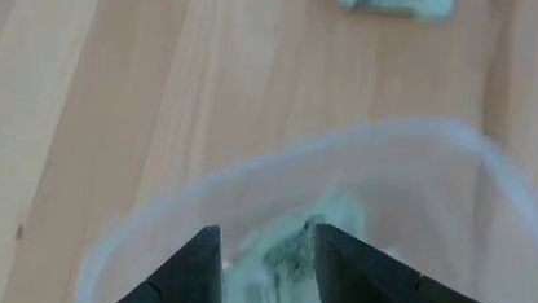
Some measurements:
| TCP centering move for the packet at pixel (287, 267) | Right: 1.4 cm / down: 3.9 cm. |
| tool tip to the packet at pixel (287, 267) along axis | 4.5 cm. |
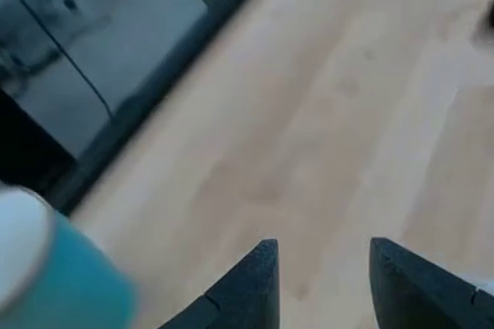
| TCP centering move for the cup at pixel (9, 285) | Left: 16.8 cm / down: 8.5 cm. |
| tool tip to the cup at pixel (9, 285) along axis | 10.9 cm. |
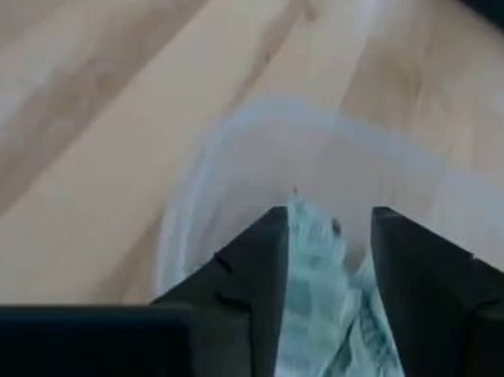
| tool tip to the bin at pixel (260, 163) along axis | 7.6 cm. |
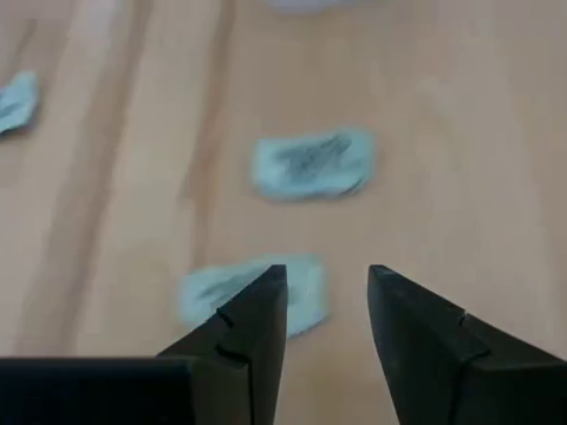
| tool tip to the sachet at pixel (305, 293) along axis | 3.4 cm. |
